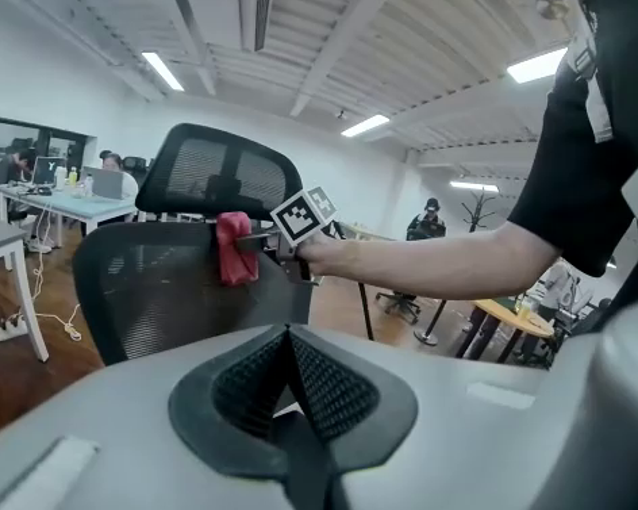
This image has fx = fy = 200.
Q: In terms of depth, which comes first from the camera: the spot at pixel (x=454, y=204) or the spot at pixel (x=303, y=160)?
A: Going with the spot at pixel (x=303, y=160).
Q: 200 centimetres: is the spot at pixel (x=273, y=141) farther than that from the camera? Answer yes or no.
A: Yes
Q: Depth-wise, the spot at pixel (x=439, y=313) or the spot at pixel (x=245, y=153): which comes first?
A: The spot at pixel (x=245, y=153) is the nearer one.
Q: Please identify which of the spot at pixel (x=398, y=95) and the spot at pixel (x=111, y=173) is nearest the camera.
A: The spot at pixel (x=111, y=173) is in front.
